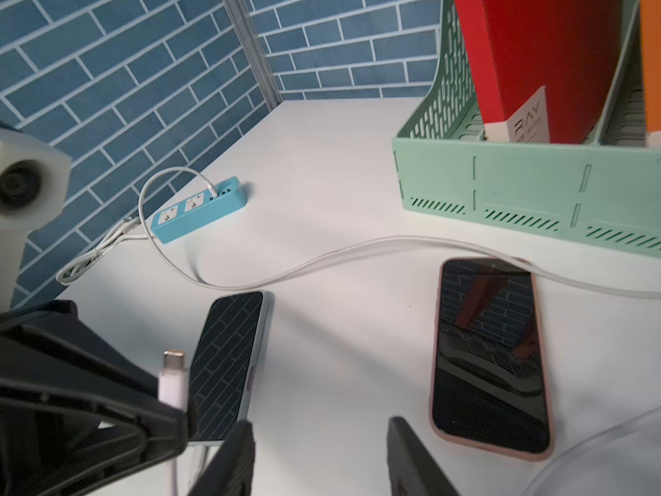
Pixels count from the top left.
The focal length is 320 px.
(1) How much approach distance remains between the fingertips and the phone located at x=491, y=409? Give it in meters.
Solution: Approximately 0.09 meters.
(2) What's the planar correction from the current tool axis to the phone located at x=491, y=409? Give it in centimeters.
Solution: Move the gripper 12 centimeters right and 10 centimeters down.
